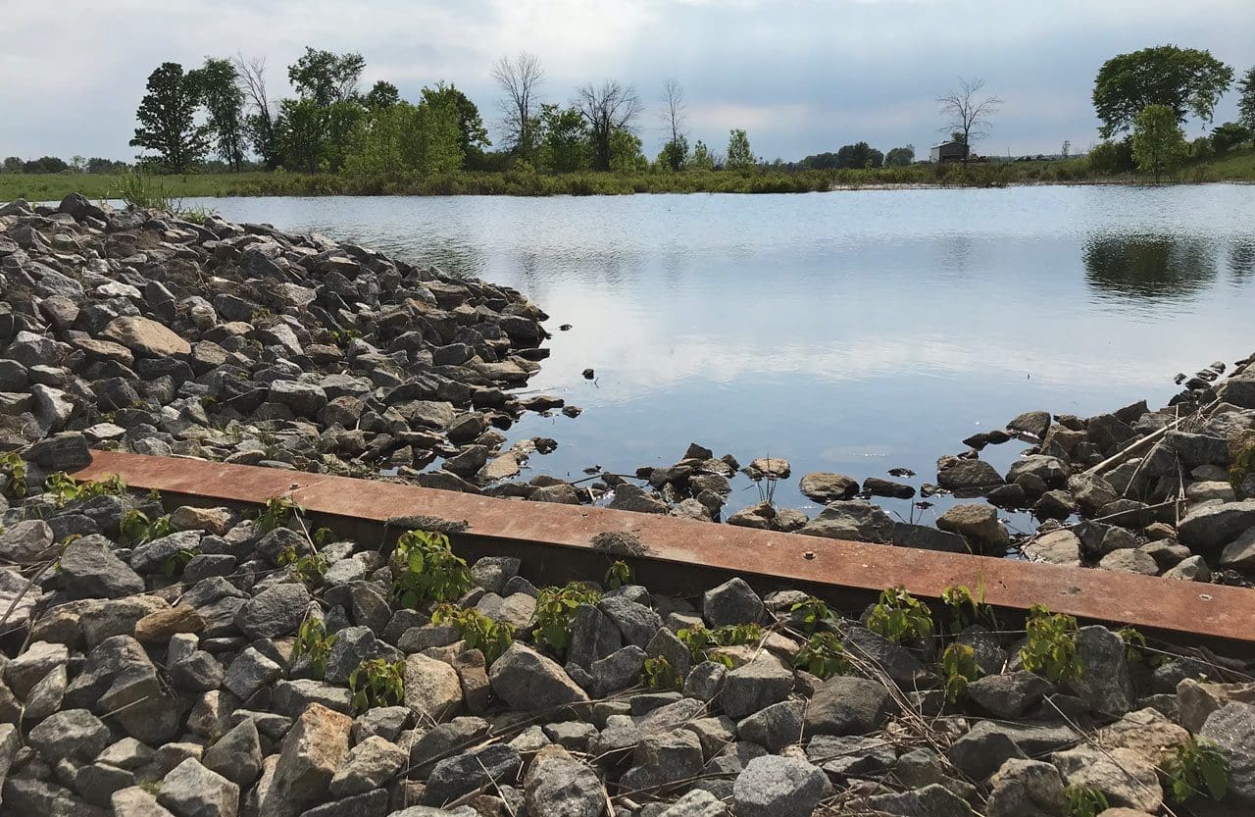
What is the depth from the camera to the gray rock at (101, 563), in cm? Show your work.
Opposite edges: (59, 578), (142, 578)
Real span across the view ≈ 23.1 cm
Apparent span = 142 - 59 = 83 px
Focal length ≈ 890 px
Depth = focal length · real span / apparent span = 890 · 23.1 / 83 = 247.7 cm
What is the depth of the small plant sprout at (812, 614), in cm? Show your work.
Opposite edges: (789, 617), (837, 617)
Real span across the view ≈ 12.0 cm
Apparent span = 837 - 789 = 48 px
Depth = focal length · real span / apparent span = 890 · 12.0 / 48 = 222.5 cm
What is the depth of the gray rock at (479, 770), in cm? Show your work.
Opposite edges: (424, 788), (520, 757)
Real span across the view ≈ 20.2 cm
Apparent span = √((520 - 424)² + (788 - 757)²) = 101 px
Depth = focal length · real span / apparent span = 890 · 20.2 / 101 = 178.0 cm
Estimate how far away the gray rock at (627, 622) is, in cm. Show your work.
Opposite edges: (602, 600), (654, 637)
Real span across the view ≈ 15.9 cm
Apparent span = √((654 - 602)² + (637 - 600)²) = 64 px
Depth = focal length · real span / apparent span = 890 · 15.9 / 64 = 221.1 cm
